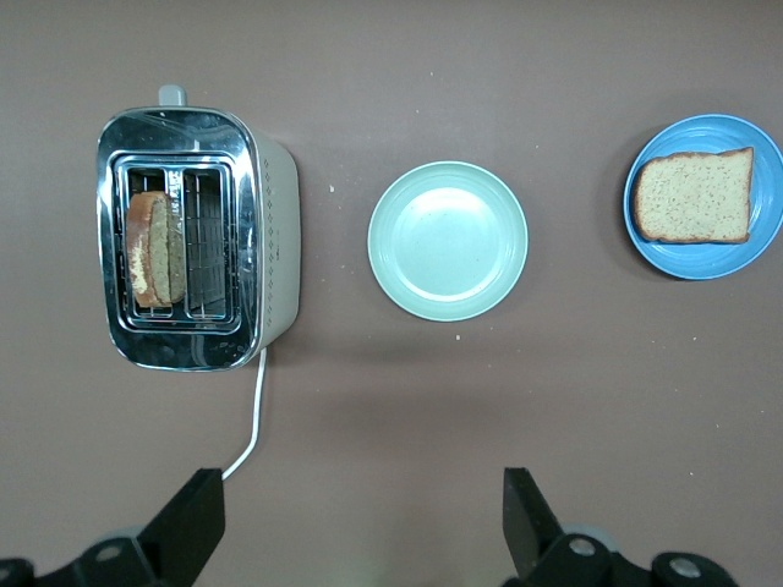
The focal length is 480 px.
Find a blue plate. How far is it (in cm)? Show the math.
Location: (707, 133)
Opposite edges: (703, 115), (703, 279)
Size in the image = 279 - 115 = 164 px
True size ≈ 19.9 cm
Depth = focal length · true size / size in the image = 480 · 19.9 / 164 = 58.2 cm
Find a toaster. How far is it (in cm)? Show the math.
Location: (229, 182)
Opposite edges: (198, 108), (198, 369)
Size in the image = 369 - 108 = 261 px
True size ≈ 24.3 cm
Depth = focal length · true size / size in the image = 480 · 24.3 / 261 = 44.7 cm
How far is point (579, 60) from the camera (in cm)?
57.7
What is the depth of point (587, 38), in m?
0.573
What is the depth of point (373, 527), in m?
0.678
